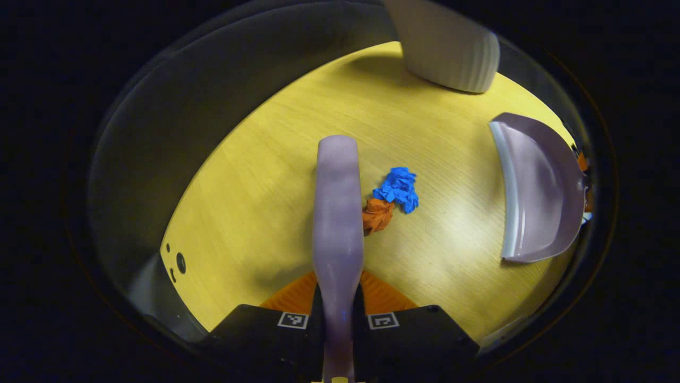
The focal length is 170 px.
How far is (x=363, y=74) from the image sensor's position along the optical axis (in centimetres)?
25.5

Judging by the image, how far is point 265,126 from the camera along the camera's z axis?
0.255m

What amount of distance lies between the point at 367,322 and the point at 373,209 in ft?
0.343

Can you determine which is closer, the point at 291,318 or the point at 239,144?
the point at 291,318

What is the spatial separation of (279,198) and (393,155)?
146 millimetres

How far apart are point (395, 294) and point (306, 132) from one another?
23.5cm

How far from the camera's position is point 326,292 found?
0.093 metres

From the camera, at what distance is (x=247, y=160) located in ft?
0.773

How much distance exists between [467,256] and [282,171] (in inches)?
9.56

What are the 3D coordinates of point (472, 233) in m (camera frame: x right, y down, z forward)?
(0.136, 0.046, 0.131)

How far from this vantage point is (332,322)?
0.082 m

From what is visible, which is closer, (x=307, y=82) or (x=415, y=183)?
(x=415, y=183)

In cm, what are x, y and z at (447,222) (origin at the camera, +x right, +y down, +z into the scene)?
(10.7, 3.2, 14.3)

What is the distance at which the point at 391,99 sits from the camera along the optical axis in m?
0.214

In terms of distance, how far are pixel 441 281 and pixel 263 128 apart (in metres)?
0.346

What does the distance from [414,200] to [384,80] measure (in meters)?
0.257

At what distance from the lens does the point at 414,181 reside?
6.06 inches

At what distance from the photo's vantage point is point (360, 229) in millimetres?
113

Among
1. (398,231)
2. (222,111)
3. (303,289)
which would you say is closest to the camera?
(303,289)

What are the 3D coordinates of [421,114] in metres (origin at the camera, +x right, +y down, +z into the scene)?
(0.115, -0.126, 0.193)

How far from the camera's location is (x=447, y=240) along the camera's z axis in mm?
137

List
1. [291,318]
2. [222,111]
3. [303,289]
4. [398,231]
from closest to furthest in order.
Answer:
[291,318] < [303,289] < [398,231] < [222,111]
